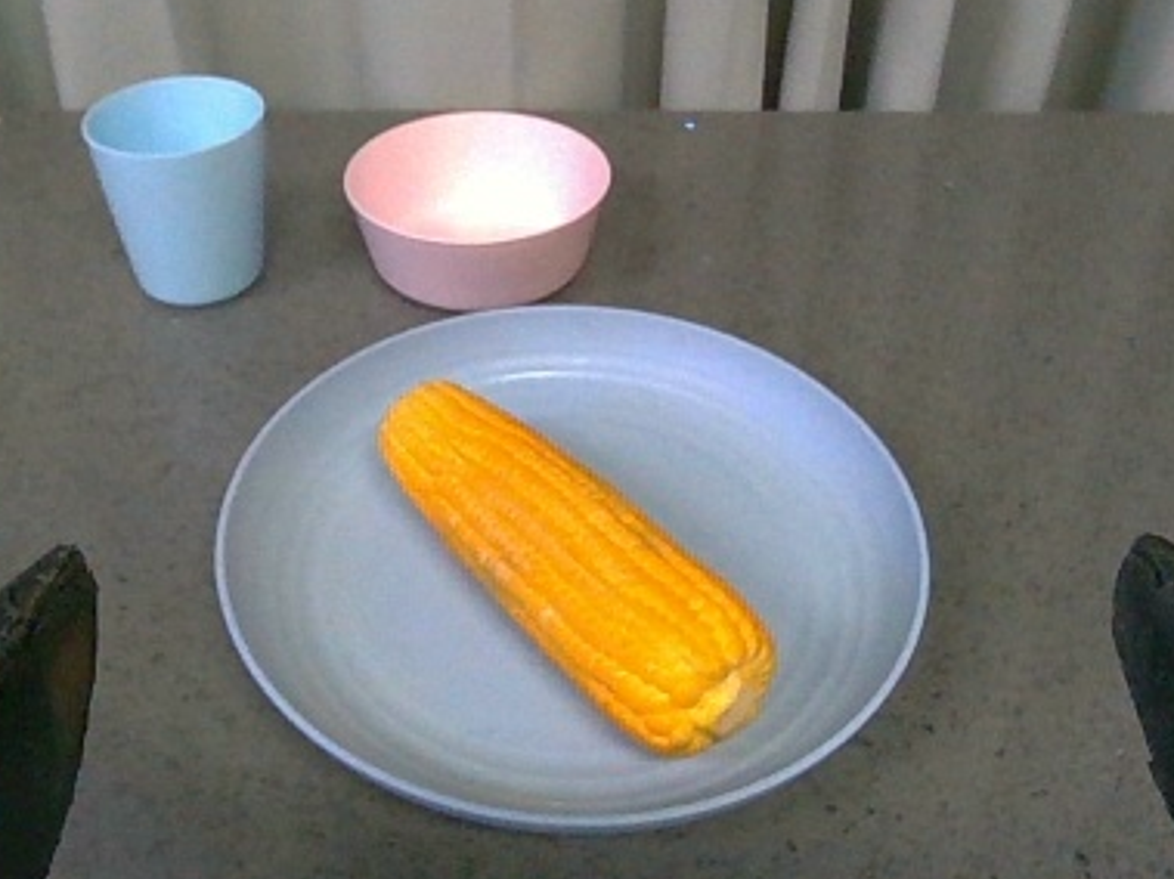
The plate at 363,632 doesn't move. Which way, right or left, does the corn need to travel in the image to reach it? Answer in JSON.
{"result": "left"}
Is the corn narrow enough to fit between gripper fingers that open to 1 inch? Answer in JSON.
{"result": false}
